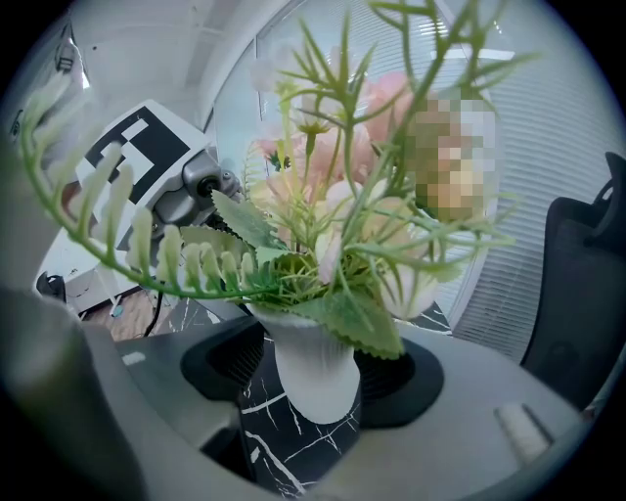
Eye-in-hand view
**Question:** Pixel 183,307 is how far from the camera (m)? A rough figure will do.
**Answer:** Close to 0.38 meters.

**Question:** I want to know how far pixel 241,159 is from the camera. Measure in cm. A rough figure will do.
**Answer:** Looks like 104 centimeters.

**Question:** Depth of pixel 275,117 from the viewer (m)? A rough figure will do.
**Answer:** 0.67 meters, roughly.

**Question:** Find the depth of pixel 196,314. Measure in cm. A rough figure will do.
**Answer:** It's about 36 centimeters away.

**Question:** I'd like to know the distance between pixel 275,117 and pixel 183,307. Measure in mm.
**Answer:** ~1010 millimeters

